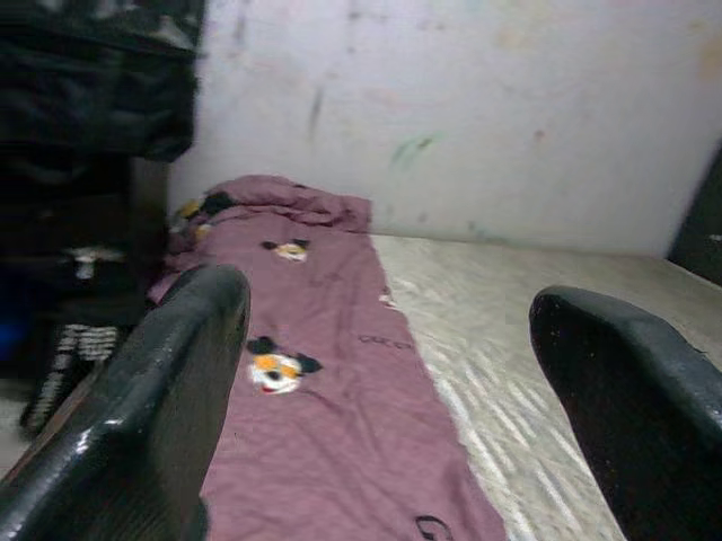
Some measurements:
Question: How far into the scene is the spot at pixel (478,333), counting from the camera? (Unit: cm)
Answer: 101.1

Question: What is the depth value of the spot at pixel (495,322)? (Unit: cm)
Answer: 107.2

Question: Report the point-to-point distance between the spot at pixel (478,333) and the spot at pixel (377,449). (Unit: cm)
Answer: 46.7

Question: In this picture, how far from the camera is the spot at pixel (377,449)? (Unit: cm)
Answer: 62.2

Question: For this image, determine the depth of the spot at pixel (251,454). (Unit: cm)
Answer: 58.3

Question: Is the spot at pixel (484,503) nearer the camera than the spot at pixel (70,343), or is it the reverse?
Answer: spot at pixel (484,503)

